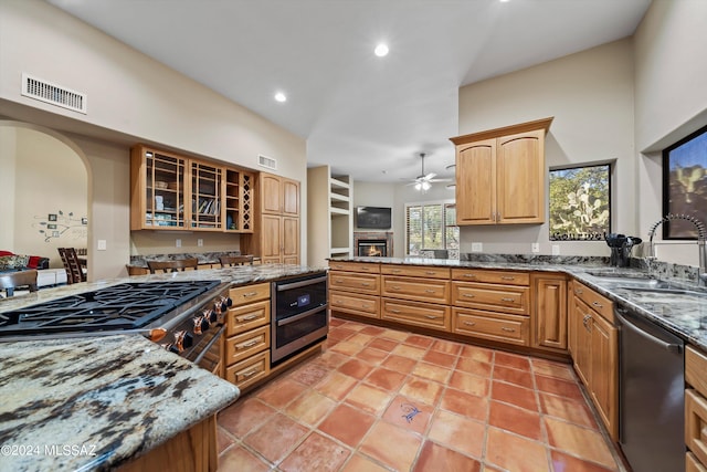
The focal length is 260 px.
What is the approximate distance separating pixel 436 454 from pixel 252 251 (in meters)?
3.70

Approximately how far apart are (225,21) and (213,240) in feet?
9.29

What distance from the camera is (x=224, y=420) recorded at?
5.39 ft

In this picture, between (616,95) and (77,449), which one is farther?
(616,95)

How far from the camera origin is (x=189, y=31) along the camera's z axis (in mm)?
2469

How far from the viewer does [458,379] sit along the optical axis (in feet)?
6.93

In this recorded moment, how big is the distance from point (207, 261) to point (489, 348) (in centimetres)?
377

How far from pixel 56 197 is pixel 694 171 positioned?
1015cm

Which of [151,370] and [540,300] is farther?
[540,300]

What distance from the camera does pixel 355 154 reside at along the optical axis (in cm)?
575

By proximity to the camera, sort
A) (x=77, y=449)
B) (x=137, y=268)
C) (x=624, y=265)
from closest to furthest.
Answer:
(x=77, y=449) < (x=624, y=265) < (x=137, y=268)

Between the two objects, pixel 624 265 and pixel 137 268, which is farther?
pixel 137 268

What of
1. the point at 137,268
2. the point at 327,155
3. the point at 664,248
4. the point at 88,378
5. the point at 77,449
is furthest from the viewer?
the point at 327,155

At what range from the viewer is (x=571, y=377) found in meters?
2.16

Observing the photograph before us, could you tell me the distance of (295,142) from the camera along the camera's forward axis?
4.80 m

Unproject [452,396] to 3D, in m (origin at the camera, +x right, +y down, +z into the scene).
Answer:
(0.73, 1.18, 1.89)

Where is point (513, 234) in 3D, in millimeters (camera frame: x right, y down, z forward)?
(1897, -13, 3061)

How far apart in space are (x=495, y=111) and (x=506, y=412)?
314 centimetres

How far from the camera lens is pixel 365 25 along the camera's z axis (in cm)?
235

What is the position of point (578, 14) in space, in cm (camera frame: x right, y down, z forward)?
(197, -194, 226)

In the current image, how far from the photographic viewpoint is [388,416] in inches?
66.5

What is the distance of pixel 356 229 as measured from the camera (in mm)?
8086

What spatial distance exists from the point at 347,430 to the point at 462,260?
7.86 feet
